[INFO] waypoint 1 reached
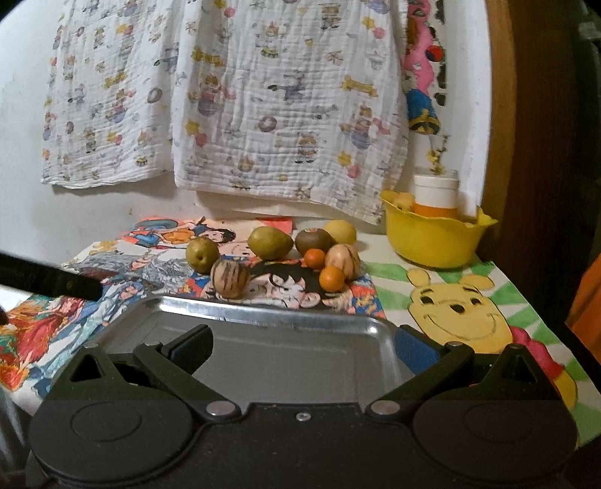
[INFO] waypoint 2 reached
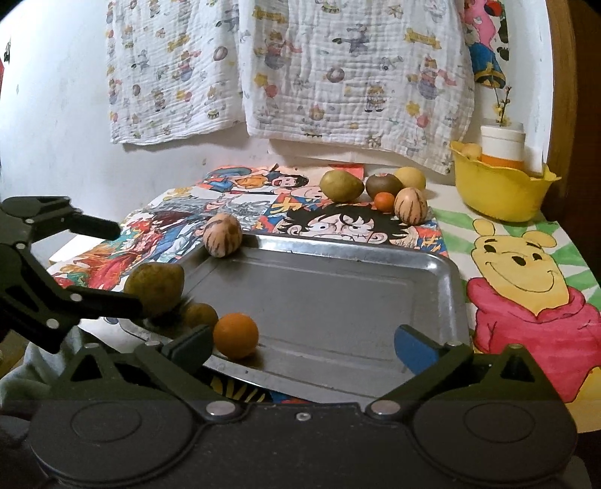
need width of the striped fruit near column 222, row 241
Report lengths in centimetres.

Around 5.0 centimetres, I'd say.

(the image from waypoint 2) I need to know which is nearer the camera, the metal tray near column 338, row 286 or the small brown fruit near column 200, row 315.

I'd say the small brown fruit.

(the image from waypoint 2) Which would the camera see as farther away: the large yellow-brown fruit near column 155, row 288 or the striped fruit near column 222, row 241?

The striped fruit is farther.

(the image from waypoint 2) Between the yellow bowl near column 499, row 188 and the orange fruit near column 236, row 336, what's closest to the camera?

I'd say the orange fruit.

